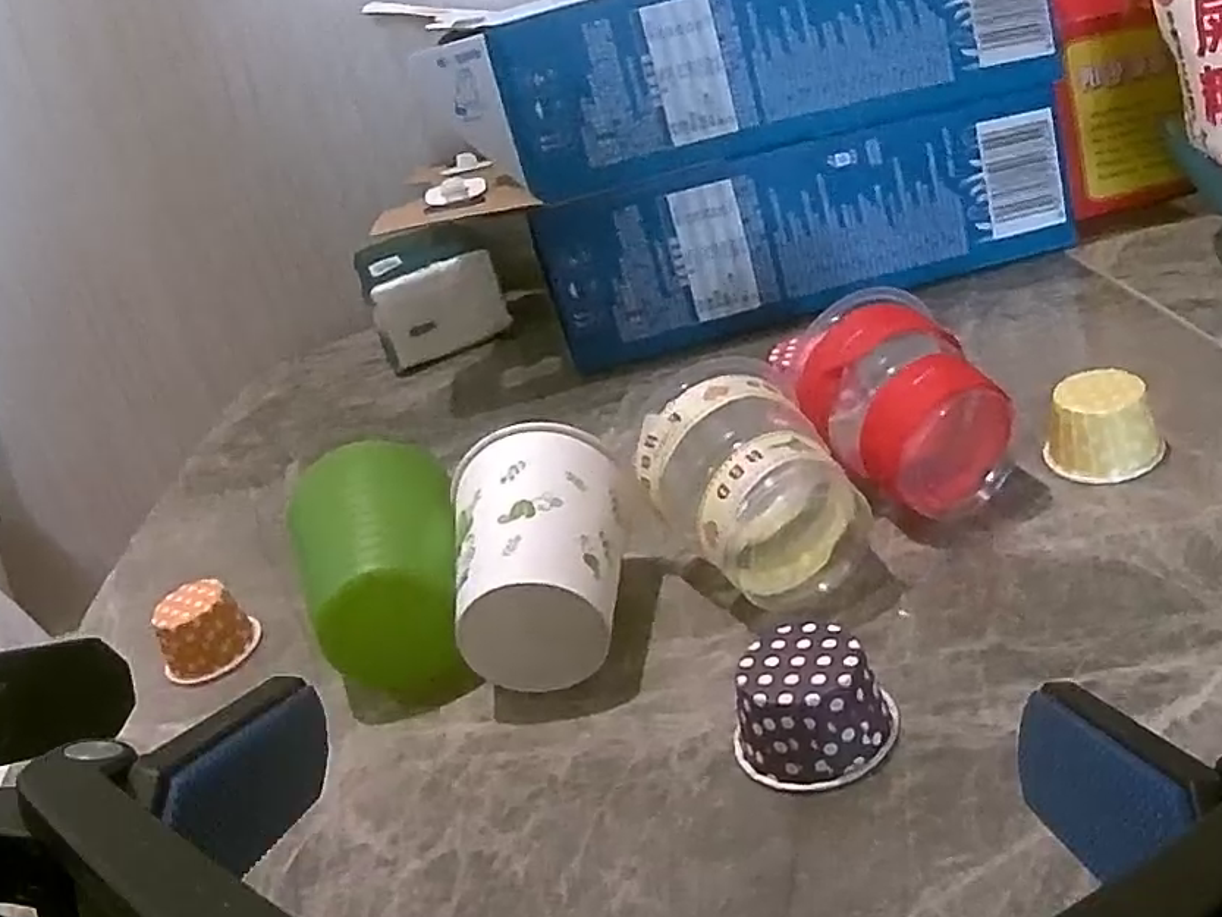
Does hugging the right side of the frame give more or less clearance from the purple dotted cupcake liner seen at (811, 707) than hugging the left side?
less
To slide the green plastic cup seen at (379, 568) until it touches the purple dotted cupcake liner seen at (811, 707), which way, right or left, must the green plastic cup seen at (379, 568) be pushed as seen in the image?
right
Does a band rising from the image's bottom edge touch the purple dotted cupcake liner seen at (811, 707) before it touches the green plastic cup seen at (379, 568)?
yes
